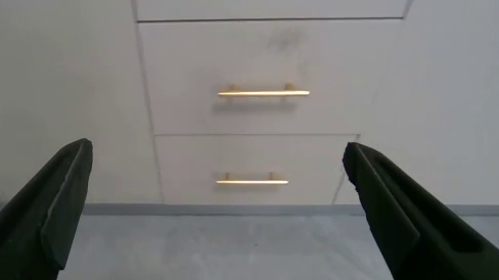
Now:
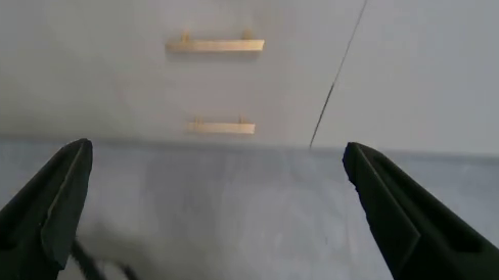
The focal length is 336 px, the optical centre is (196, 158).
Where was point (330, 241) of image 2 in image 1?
out of view
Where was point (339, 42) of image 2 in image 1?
[366, 94]
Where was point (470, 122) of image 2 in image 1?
[474, 172]
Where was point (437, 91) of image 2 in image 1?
[445, 141]
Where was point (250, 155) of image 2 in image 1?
[273, 218]
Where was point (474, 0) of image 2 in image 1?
[471, 57]
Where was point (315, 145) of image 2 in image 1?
[338, 203]
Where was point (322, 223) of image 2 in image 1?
out of view
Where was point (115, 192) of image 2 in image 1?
[139, 259]
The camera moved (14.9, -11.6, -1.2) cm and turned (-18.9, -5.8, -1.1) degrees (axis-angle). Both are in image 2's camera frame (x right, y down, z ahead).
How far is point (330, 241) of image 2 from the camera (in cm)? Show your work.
Same point in image 1: out of view, so can't triangulate
Depth ≈ 75.8 cm
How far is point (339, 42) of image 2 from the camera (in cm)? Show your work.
Same point in image 1: (366, 94)
Lens distortion: small
Corrected for the turn = (366, 94) rotated by (18.9, 5.8, 1.1) degrees = (441, -38)
Disparity in x = 441 − 339 = 102 px
Pixels from centre = 441 − 196 = 245 px
Depth = (focal length × move right − pixels from centre × move ahead) / disparity = (336 × 14.9 − 245 × (-1.2)) / 102 = (5006.4 − (-294)) / 102 = 5300.4 / 102 = 52.0 cm
